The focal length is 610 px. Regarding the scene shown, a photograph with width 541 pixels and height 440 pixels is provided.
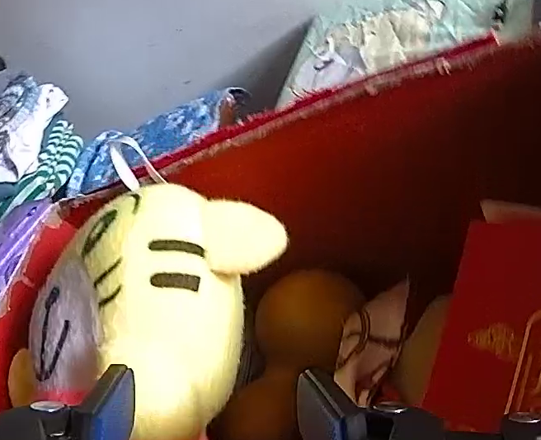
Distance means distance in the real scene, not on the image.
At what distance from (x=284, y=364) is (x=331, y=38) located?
0.401 m

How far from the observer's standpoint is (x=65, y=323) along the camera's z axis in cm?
21.4

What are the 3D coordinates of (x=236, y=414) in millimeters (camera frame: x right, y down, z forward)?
(-15, 88, 269)

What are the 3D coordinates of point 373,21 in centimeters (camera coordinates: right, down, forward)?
(10.0, -18.6, 55.6)

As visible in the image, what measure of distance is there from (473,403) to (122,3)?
67.4 centimetres

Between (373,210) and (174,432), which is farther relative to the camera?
(373,210)

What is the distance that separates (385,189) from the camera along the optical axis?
248 mm

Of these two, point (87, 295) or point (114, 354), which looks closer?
point (114, 354)

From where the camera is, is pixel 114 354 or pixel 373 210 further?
pixel 373 210

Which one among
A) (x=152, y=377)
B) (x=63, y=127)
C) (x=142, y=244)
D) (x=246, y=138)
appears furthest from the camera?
(x=63, y=127)

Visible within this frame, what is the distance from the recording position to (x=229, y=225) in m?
0.218

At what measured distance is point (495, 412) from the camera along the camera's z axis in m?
0.171

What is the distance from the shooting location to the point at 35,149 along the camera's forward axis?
67.3 cm

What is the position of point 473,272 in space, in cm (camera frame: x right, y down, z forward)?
(6.8, 1.7, 19.7)

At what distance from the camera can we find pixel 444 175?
9.25 inches

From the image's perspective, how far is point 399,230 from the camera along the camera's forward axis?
0.261 metres

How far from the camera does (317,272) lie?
28.4cm

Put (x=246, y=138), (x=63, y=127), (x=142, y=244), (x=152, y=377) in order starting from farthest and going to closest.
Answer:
(x=63, y=127) > (x=246, y=138) > (x=142, y=244) > (x=152, y=377)

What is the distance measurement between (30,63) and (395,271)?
28.51 inches

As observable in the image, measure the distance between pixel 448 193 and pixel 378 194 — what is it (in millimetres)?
29

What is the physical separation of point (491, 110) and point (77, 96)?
2.464ft

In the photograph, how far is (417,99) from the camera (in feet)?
0.710

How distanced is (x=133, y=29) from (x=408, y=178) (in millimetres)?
595
